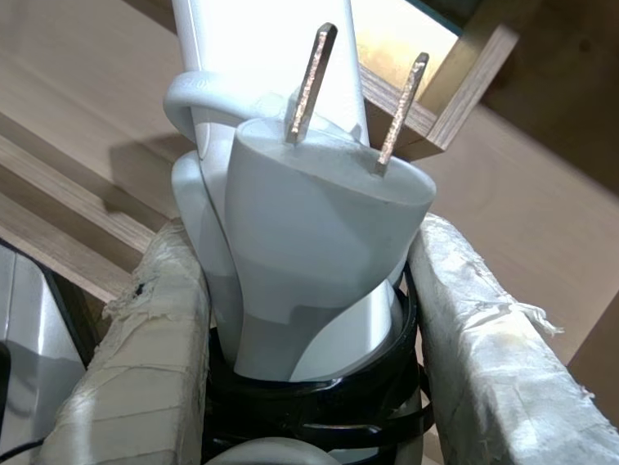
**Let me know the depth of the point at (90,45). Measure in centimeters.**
41.4cm.

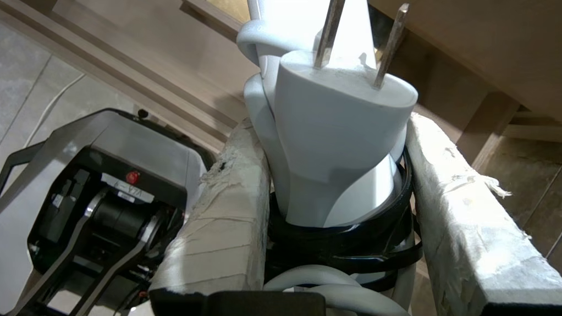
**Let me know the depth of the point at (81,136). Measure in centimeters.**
78.3cm.

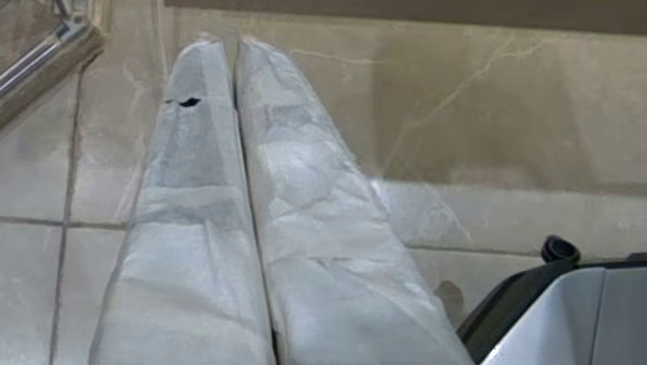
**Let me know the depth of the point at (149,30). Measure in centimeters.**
62.4cm.

